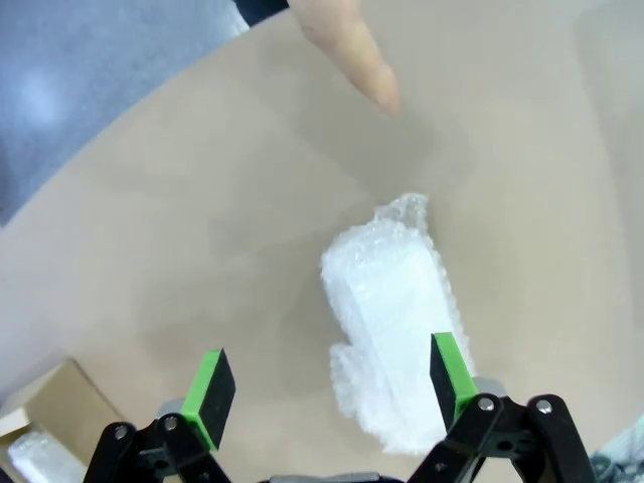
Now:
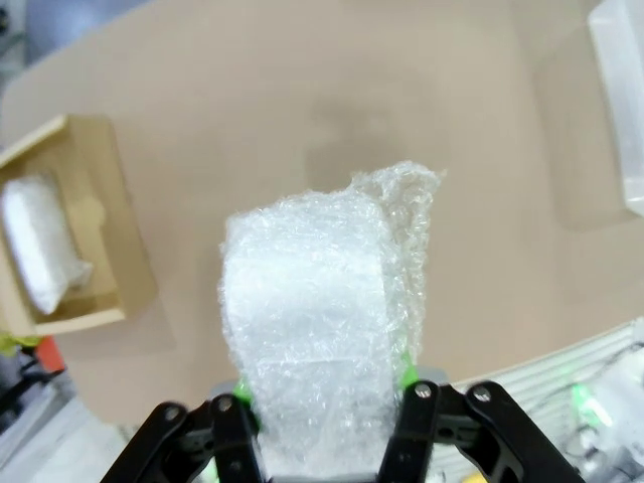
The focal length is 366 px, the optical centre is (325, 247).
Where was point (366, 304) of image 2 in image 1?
moved
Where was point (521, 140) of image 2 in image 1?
[603, 256]
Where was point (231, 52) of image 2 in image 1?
[178, 257]
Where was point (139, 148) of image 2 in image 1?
[121, 387]
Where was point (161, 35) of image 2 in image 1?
[73, 245]
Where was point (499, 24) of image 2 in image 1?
[566, 89]
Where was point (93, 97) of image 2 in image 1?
[38, 331]
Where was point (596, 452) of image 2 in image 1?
out of view
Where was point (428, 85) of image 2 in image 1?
[482, 230]
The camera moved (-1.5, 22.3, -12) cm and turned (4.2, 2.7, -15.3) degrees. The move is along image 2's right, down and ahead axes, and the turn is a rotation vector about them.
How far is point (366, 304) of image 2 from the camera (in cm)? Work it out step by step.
Match in image 1: it moved, so can't triangulate
Depth by eye ~ 9.7 cm
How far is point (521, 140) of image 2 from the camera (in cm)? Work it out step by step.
Match in image 1: (603, 256)
Lens distortion: too large to triangulate
Depth by eye ~ 39.2 cm
